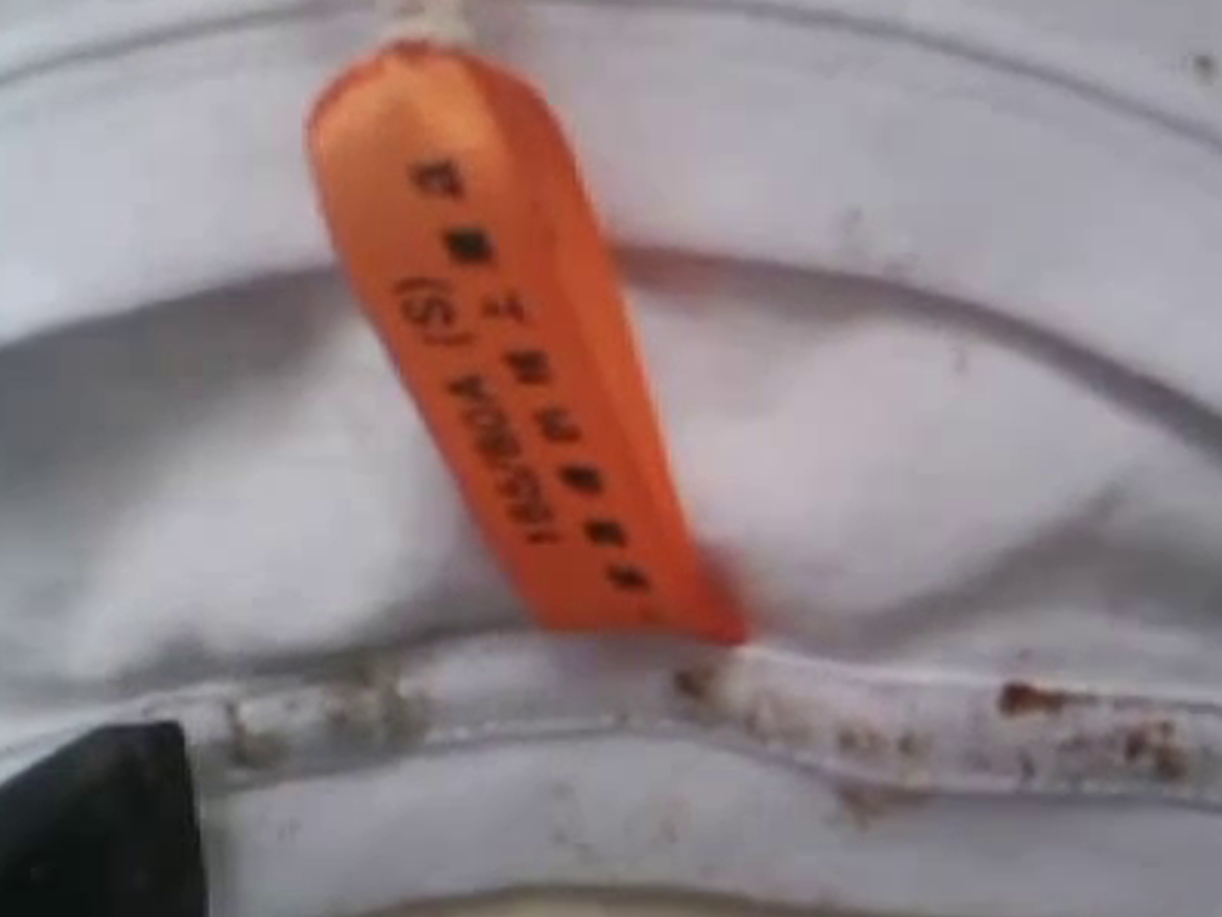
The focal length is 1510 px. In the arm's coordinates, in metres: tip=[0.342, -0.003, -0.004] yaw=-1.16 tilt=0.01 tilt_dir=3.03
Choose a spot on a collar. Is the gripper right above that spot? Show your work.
Collar: pixel (884, 718)
Spot straight below the gripper: (808, 761)
Gap right in the picture ≈ 0.006 m
Gap up in the picture ≈ 0.004 m
Picture right, in the arm's axes = (cos(yaw), sin(yaw)) = (cos(-1.16), sin(-1.16)) = (0.399, -0.917)
Picture up, in the arm's axes = (-sin(yaw), cos(yaw)) = (0.917, 0.399)
Move = gap right * picture right + gap up * picture up = 0.006 * (0.399, -0.917) + 0.004 * (0.917, 0.399) = (0.006, -0.004) m
New position = tip + move = (0.342, -0.003) + (0.006, -0.004) = (0.348, -0.007) m
Length of the move = sqrt(0.006^2 + (-0.004)^2) = 0.007 m
Lined up (within 0.02 m)? 0.007 < 0.02, so yes
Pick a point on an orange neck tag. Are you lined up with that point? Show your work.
Orange neck tag: pixel (515, 346)
Spot straight below the gripper: (808, 761)
Gap right in the picture ≈ -0.021 m
Gap up in the picture ≈ 0.040 m
Picture right, in the arm's axes = (cos(yaw), sin(yaw)) = (cos(-1.16), sin(-1.16)) = (0.399, -0.917)
Picture up, in the arm's axes = (-sin(yaw), cos(yaw)) = (0.917, 0.399)
Move = gap right * picture right + gap up * picture up = -0.021 * (0.399, -0.917) + 0.040 * (0.917, 0.399) = (0.028, 0.035) m
New position = tip + move = (0.342, -0.003) + (0.028, 0.035) = (0.370, 0.032) m
Length of the move = sqrt(0.028^2 + 0.035^2) = 0.045 m
Lined up (within 0.02 m)? 0.045 >= 0.02, so no
